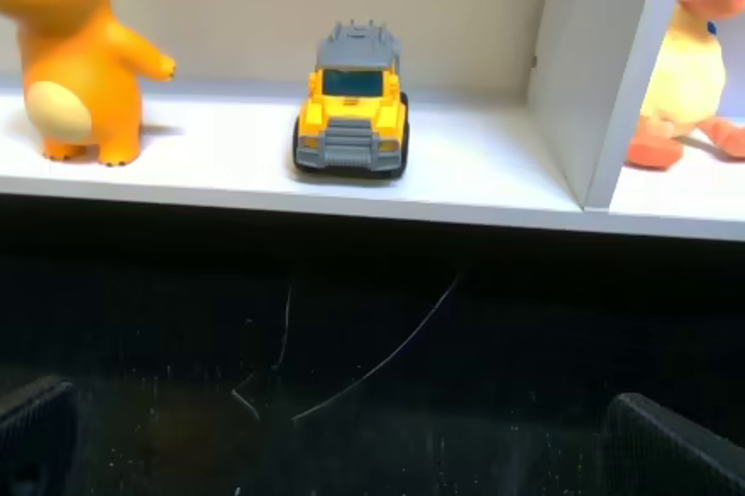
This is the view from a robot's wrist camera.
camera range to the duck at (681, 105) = 31.8 cm
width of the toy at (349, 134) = 5.4 cm
